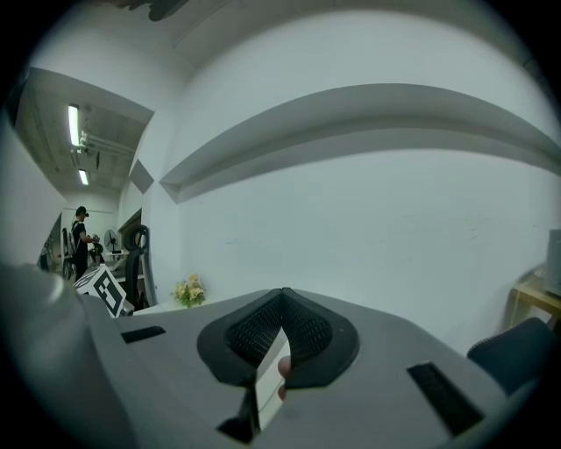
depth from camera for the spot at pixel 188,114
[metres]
0.596

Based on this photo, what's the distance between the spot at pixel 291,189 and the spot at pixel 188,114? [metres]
0.853

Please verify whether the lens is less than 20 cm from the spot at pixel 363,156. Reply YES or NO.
NO

